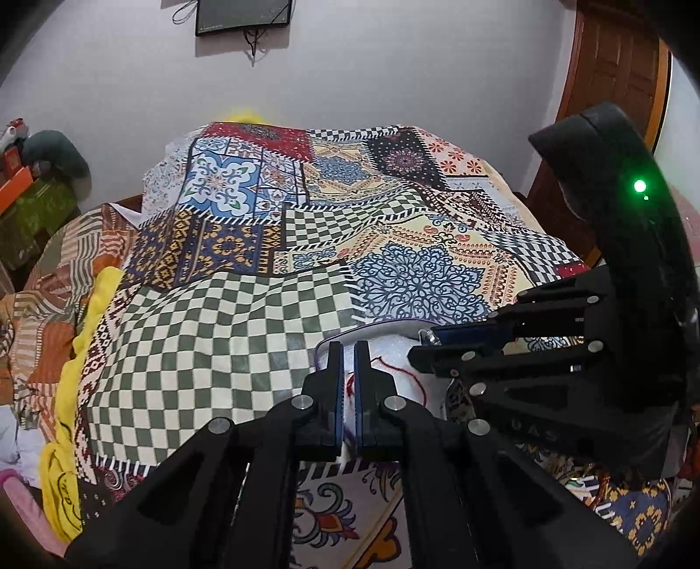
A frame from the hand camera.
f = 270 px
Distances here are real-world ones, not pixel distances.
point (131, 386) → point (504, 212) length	64.1 centimetres
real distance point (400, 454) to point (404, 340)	11.9 centimetres
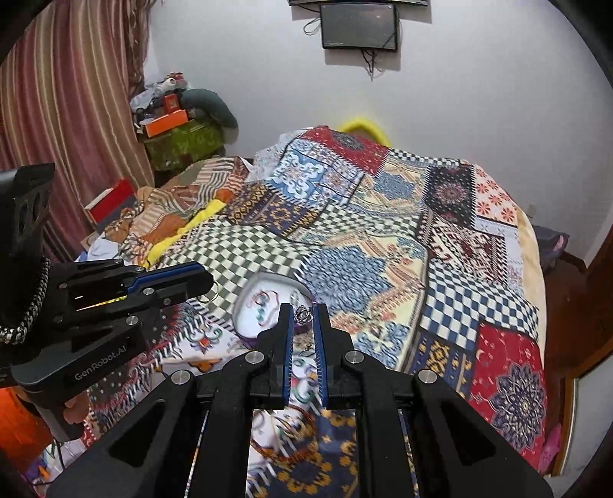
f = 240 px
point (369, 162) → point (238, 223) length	41.7 centimetres
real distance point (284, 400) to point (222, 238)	37.2 centimetres
